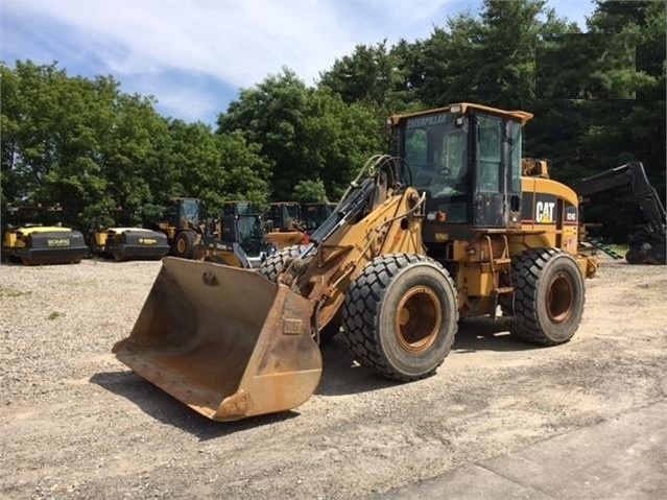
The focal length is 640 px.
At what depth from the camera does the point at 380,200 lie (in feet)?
20.4

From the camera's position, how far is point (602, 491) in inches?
135

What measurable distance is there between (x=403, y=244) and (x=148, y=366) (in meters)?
2.55

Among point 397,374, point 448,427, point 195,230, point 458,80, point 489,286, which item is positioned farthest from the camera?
point 458,80

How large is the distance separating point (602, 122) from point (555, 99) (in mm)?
2783

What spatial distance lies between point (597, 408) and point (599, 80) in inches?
1006

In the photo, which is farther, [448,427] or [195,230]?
[195,230]

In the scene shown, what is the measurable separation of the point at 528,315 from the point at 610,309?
345cm

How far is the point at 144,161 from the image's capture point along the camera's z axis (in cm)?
2420

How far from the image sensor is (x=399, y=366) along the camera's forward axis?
5.27m

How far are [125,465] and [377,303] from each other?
2.22m

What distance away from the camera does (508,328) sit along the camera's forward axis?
720cm

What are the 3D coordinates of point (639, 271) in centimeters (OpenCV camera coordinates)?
(708, 51, 1482)

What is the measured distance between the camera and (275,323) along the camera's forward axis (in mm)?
4480

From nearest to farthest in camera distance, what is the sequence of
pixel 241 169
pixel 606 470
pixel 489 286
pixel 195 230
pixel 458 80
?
pixel 606 470 < pixel 489 286 < pixel 195 230 < pixel 241 169 < pixel 458 80

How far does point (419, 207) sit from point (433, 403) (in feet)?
6.65

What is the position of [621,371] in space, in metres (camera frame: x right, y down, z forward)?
(2.67, 1.12, 5.93)

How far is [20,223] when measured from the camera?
71.2 feet

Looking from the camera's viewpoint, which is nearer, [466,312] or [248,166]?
[466,312]

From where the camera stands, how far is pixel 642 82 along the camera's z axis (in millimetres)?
25297

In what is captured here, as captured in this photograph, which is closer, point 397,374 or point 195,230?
point 397,374

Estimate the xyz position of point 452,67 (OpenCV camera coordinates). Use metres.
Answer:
(6.30, -9.67, 33.88)

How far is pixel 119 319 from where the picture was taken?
8.55 m
